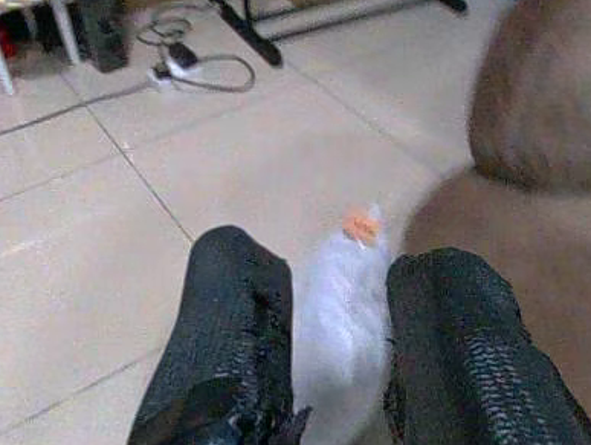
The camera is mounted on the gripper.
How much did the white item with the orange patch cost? Can't tell from the photo.
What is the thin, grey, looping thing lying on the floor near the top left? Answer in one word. Cable
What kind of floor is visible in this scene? It is a floor of pale, glossy tiles with thin dark joints.
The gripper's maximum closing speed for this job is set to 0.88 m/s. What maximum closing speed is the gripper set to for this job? The maximum closing speed is set to 0.88 m/s.
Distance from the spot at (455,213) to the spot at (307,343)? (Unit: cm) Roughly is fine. about 23 centimeters
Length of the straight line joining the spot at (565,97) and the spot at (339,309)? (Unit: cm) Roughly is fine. about 33 centimeters
